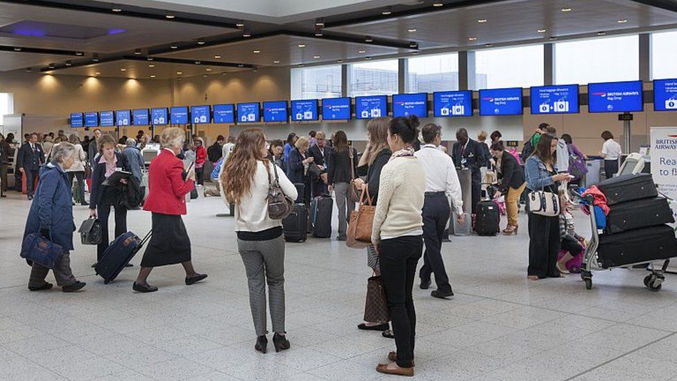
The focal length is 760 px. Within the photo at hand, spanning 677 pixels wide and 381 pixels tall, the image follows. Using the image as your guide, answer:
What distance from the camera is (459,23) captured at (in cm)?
1723

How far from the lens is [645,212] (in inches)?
300

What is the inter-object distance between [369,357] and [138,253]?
6055mm

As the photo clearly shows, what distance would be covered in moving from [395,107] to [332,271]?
43.6ft

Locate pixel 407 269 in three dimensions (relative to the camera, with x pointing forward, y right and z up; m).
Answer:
(5.05, 0.46, -0.52)

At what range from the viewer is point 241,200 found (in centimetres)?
553

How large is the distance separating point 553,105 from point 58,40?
1305 centimetres

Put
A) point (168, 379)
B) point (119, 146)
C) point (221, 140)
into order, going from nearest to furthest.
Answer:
point (168, 379) → point (119, 146) → point (221, 140)

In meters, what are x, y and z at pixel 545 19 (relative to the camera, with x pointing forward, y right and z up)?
(17.00, 4.61, 3.80)

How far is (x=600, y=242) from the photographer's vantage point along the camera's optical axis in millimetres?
7707

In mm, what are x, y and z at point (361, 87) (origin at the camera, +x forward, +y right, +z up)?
(27969, 852, 3763)

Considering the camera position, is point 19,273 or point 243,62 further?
point 243,62

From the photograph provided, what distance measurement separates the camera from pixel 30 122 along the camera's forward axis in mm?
30156

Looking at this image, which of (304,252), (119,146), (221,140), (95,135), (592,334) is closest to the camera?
(592,334)

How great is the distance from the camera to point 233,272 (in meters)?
9.00

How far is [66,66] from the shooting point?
27.7m

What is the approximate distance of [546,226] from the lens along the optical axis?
8.17m

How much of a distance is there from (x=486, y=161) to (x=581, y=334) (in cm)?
747

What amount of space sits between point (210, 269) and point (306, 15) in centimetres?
787

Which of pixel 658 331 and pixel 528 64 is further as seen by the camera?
pixel 528 64

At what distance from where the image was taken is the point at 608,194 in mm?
7746

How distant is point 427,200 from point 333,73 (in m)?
21.9

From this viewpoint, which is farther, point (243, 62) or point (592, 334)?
point (243, 62)
